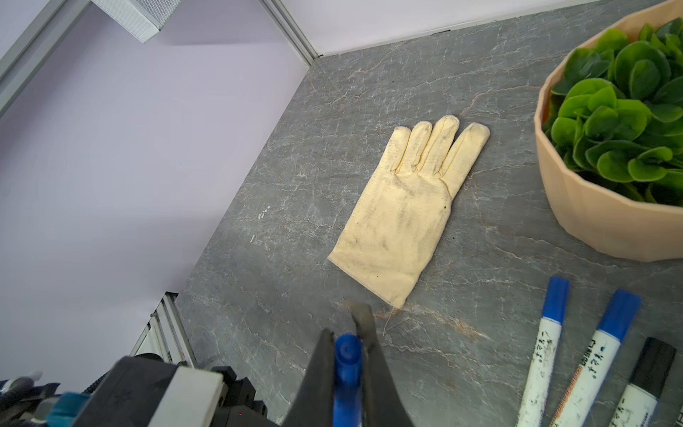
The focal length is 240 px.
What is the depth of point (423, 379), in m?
0.240
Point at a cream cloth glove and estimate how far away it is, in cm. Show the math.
Pixel: (385, 246)
Endpoints: (364, 286), (453, 116)
Apparent size = sqrt((453 - 364)^2 + (286 - 116)^2) = 192 px
True size: about 24.4 cm
Distance from the camera = focal length * true size / apparent size = 240 * 24.4 / 192 = 30.5 cm
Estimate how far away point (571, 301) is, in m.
0.205
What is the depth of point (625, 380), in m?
0.174
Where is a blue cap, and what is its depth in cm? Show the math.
Pixel: (558, 285)
Endpoints: (552, 319), (561, 278)
Apparent size = sqrt((561 - 552)^2 + (319 - 278)^2) = 42 px
True size: about 3.3 cm
Distance from the camera = focal length * true size / apparent size = 240 * 3.3 / 42 = 18.9 cm
